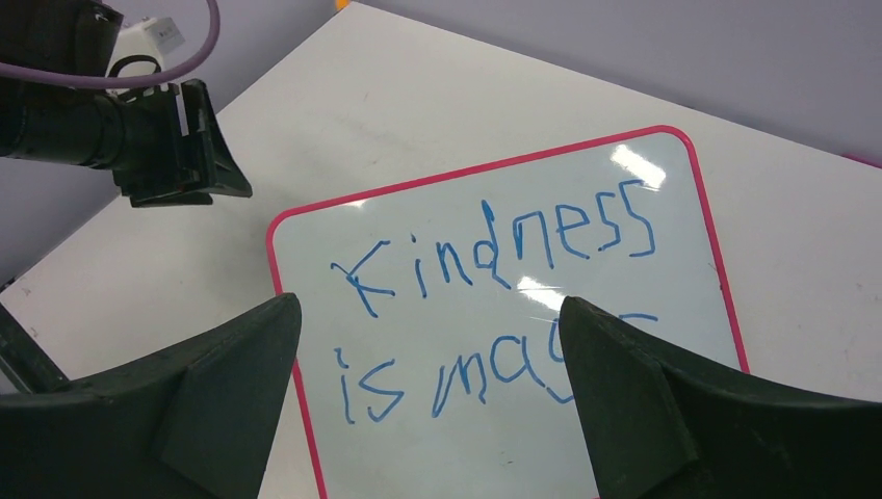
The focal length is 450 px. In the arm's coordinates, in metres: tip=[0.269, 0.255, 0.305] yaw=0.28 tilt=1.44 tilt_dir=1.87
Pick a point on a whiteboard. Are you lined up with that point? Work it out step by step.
Whiteboard: pixel (430, 265)
Spot straight below the gripper: (472, 436)
Gap right in the image ≈ -0.024 m
Gap up in the image ≈ 0.115 m
Image right, in the arm's axes = (cos(yaw), sin(yaw)) = (cos(0.28), sin(0.28)) = (0.961, 0.276)
Image up, in the arm's axes = (-sin(yaw), cos(yaw)) = (-0.276, 0.961)
Move = gap right × image right + gap up × image up = -0.024 × (0.961, 0.276) + 0.115 × (-0.276, 0.961) = (-0.055, 0.104) m
Target = tip + move = (0.269, 0.255) + (-0.055, 0.104) = (0.214, 0.359) m
Distance to move = √((-0.055)² + 0.104²) = 0.118 m
Lined up (within 0.02 m)? 0.118 ≥ 0.02, so no
